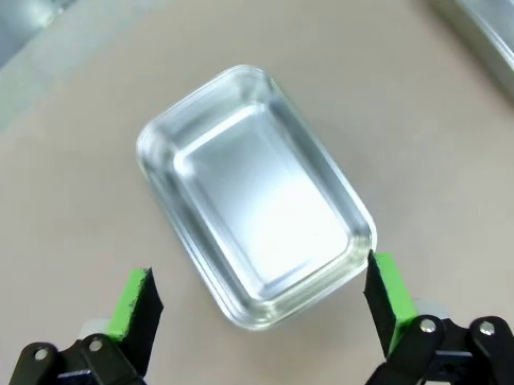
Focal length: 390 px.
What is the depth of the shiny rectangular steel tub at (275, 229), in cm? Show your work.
True size ≈ 12.9 cm
Edges: (184, 244), (325, 149)
Size in pixels = √((325 - 184)² + (244 - 149)²) = 170 px
Depth = focal length · true size / size in pixels = 390 · 12.9 / 170 = 29.6 cm
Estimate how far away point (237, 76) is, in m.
0.305
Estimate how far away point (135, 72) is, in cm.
38.1
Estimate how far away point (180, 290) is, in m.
0.328
